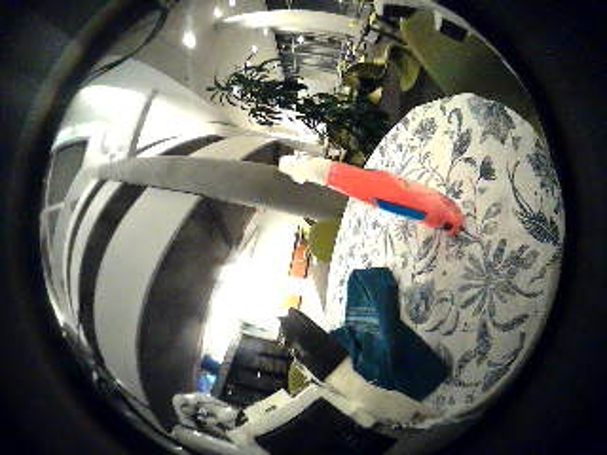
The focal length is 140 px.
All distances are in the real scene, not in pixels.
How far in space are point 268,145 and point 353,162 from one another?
2539 millimetres

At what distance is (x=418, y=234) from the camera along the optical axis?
0.241m

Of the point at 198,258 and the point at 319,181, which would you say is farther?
the point at 198,258

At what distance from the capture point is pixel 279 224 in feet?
19.670

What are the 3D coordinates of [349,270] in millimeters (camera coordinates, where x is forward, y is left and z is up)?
(532, -187, -181)

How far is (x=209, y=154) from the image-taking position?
7.906ft

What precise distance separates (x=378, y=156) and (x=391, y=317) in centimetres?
50.7

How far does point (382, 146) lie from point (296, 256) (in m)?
5.256

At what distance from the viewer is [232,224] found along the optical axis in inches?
108.27

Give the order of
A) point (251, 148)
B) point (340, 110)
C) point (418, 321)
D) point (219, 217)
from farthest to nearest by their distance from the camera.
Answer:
point (251, 148)
point (219, 217)
point (340, 110)
point (418, 321)

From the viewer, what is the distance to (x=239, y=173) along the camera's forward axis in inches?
68.67

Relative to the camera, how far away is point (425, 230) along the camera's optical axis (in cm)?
22.3

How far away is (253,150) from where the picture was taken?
2.910 m

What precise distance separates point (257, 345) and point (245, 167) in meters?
4.249

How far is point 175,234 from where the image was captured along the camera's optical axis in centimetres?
141.2

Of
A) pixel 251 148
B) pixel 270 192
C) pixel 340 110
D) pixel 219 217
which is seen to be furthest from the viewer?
pixel 251 148

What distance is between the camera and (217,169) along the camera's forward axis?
1730 millimetres

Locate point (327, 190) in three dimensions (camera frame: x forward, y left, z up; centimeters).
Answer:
(176.9, -31.5, 42.2)

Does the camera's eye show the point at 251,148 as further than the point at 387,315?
Yes

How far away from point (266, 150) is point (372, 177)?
4.142 meters

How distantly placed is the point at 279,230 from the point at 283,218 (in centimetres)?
55.6

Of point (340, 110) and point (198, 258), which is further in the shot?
point (198, 258)

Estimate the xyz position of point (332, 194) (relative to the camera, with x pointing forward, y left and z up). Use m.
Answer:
(1.773, -0.388, 0.376)
